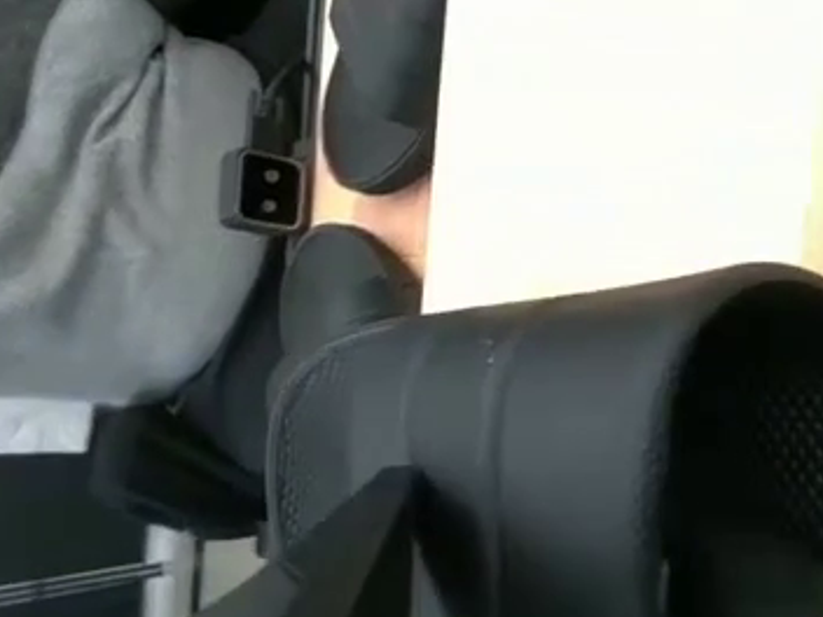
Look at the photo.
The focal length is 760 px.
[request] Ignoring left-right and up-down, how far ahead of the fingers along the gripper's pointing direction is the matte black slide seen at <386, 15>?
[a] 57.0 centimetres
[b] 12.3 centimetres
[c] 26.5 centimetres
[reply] c
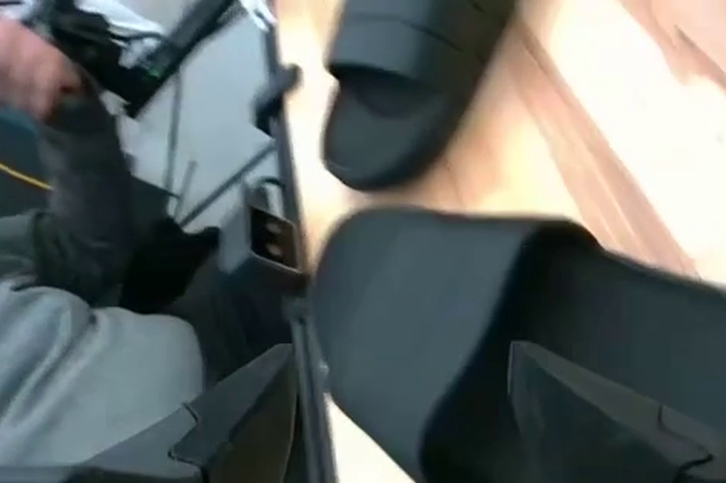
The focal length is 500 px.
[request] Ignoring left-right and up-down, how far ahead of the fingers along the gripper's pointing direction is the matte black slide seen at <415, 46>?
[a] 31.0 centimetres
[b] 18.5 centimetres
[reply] b
